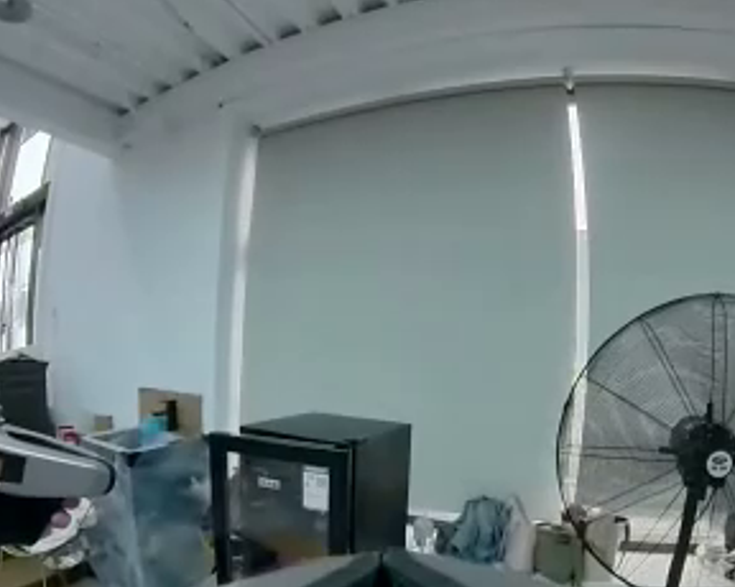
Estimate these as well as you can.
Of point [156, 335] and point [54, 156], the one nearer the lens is point [156, 335].
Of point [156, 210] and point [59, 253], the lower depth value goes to point [156, 210].
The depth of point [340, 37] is 1.84 meters.
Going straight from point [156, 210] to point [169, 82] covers 0.84 meters.
